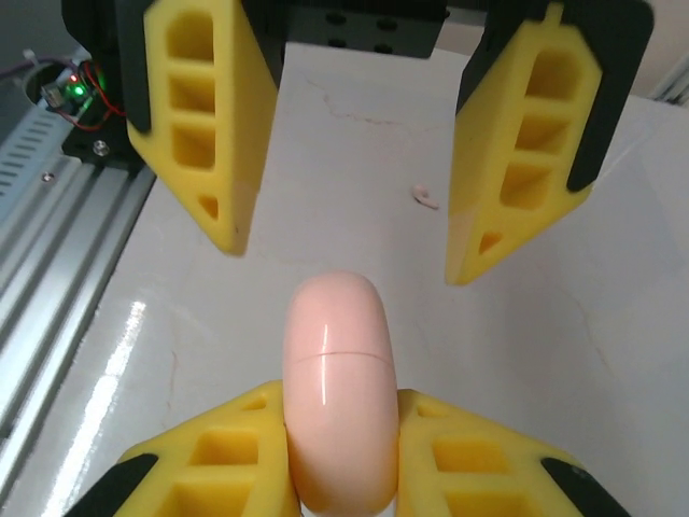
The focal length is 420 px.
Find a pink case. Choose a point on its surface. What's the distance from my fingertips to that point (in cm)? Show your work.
Where the fingertips would meet: pixel (348, 409), depth ≈ 9.4 cm
Pink case: pixel (336, 377), depth ≈ 6.9 cm
Forward = object depth - fingertip depth = 6.9 - 9.4 = -2.5 cm
Right of the fingertips ≈ -0.2 cm
Down from the fingertips ≈ -1.4 cm
Distance = √(forward² + right² + down²) = √((-2.5)² + (-0.2)² + (-1.4)²) = 2.9 cm
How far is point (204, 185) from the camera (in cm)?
10.2
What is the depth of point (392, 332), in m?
0.34
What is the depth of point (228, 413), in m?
0.08
